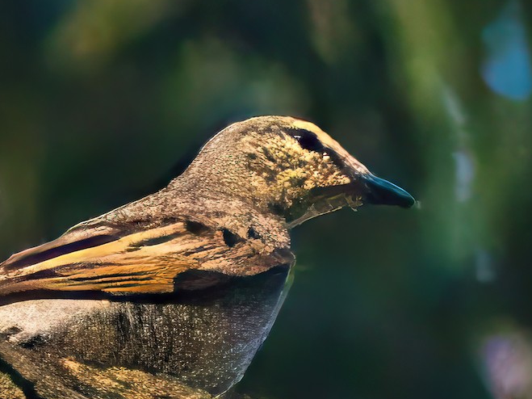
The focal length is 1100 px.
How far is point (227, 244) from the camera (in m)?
0.32
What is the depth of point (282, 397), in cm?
31.2
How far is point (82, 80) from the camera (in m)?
0.31
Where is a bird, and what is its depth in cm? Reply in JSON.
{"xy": [182, 259], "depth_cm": 30.6}
